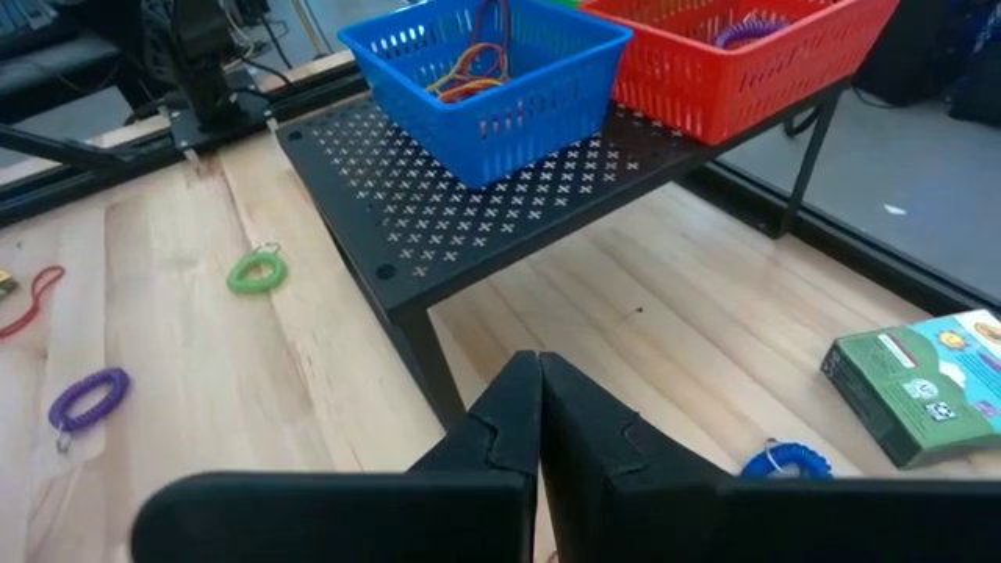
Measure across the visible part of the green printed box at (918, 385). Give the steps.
Real size ≈ 8.0 cm
Endpoints: (906, 326), (934, 461)
Apparent size = √((934 − 906)² + (461 − 326)²) = 138 px
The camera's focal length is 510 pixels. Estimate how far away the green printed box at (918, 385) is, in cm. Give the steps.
Distance = focal length × real size / apparent size = 510 × 8.0 / 138 = 29.6 cm
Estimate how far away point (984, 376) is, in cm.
27.5
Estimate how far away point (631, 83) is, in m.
0.289
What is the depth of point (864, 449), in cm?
28.3
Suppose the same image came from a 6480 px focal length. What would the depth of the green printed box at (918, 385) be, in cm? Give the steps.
Distance = focal length × real size / apparent size = 6480 × 8.0 / 138 = 375.7 cm
